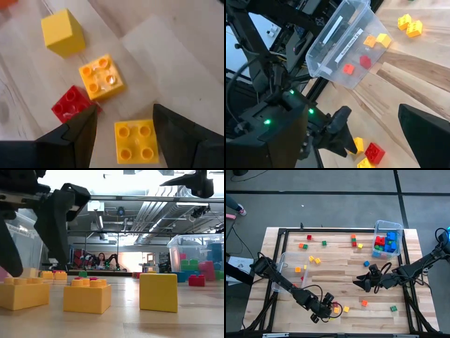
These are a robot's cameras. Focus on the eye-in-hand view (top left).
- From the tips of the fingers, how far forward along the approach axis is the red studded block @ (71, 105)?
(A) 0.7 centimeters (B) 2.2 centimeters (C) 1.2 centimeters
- B
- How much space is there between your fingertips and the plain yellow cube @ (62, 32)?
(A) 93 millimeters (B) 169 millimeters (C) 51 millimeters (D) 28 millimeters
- A
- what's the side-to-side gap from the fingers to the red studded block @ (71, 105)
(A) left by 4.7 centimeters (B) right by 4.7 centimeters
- A
